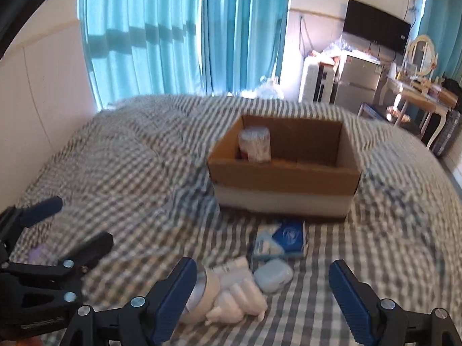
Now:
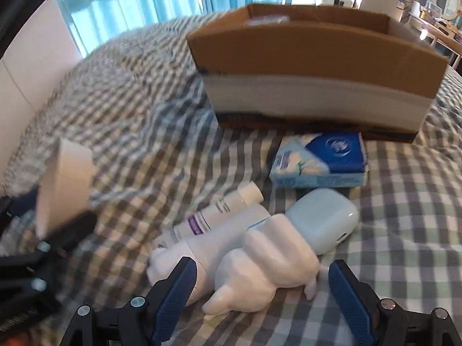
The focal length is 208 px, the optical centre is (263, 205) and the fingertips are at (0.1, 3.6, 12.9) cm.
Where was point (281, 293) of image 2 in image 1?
[246, 316]
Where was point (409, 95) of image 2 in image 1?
[337, 197]
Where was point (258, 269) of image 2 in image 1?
[234, 301]
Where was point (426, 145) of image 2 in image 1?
[355, 222]
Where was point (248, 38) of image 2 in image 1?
[243, 170]
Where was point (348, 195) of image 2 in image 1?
[294, 260]
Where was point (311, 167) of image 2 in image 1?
[275, 250]
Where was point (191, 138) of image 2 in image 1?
[202, 218]
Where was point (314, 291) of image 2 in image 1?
[263, 317]
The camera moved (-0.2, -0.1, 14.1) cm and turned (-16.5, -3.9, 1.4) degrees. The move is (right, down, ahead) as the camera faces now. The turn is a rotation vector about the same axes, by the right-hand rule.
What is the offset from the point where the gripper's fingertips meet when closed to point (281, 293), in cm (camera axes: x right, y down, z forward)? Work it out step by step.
Match in image 1: (246, 316)
Lens distortion: too large to triangulate
Depth ~ 12.2 cm
Right of the camera ~ 1.2 cm
Down from the camera ~ 5.5 cm
Offset = (right, down, depth) - fingertips = (1.2, 5.5, 12.2) - (0.1, 3.6, 12.9) = (1.1, 1.9, -0.7) cm
Would the fingertips close on that exact spot? maybe
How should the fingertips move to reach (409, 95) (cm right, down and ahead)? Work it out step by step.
Match in image 1: (337, 197)
Lens distortion: too large to triangulate
Depth ~ 12.4 cm
Right of the camera ~ 12.3 cm
Down from the camera ~ -9.3 cm
Offset = (right, down, depth) - fingertips = (12.3, -9.3, 12.4) - (0.1, 3.6, 12.9) = (12.2, -12.9, -0.5) cm
Would the fingertips close on that exact spot? no
